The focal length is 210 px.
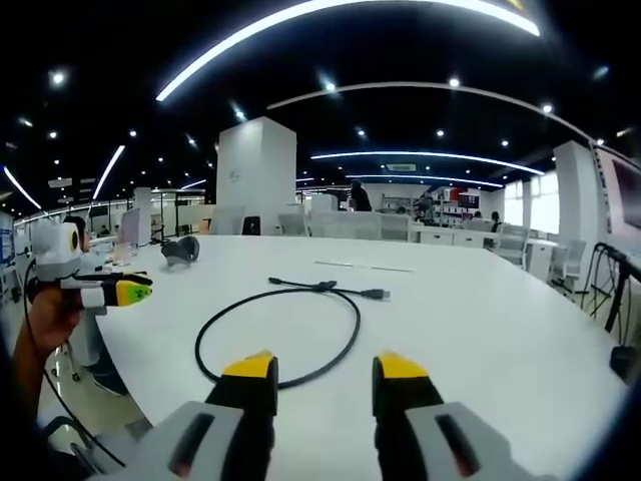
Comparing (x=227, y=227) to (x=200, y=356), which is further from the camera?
(x=227, y=227)

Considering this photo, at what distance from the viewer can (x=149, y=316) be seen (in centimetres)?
25.8

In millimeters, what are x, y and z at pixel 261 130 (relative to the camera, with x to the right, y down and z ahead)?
(-928, -1942, 2748)

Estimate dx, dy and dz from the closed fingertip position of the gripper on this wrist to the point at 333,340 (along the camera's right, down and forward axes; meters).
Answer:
(0.002, 0.047, 0.118)

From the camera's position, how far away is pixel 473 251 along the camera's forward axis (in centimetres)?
89.2

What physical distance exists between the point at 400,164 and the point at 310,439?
20.037 ft

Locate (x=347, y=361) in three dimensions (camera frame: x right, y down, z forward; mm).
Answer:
(26, 110, 204)

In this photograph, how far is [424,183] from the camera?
5.346 meters

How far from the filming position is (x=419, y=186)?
5396mm

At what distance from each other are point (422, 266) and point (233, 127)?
3.696 meters

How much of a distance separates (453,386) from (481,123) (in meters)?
4.662

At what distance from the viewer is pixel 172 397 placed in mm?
123

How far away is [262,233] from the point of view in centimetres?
317.2

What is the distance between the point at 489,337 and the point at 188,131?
470.6 centimetres

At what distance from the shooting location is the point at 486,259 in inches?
27.45

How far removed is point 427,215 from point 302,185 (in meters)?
3.677

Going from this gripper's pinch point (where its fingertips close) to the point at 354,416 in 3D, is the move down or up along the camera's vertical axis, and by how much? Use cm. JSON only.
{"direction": "down", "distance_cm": 7.0}

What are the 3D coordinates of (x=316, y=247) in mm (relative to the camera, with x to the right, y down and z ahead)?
(-24, -45, 955)

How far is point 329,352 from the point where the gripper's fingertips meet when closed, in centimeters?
10.7

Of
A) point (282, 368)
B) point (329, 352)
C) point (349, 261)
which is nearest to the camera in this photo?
point (282, 368)

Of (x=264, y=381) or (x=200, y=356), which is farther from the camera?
(x=200, y=356)

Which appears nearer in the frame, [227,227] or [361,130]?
[227,227]

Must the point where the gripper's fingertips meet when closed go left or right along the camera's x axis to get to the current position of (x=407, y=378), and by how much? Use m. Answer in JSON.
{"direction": "right", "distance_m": 0.026}

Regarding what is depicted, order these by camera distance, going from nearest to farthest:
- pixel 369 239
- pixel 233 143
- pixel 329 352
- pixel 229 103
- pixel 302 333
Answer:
pixel 329 352
pixel 302 333
pixel 369 239
pixel 229 103
pixel 233 143

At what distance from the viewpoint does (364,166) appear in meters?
5.659

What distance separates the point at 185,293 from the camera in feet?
1.233

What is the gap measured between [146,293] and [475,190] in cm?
745.4
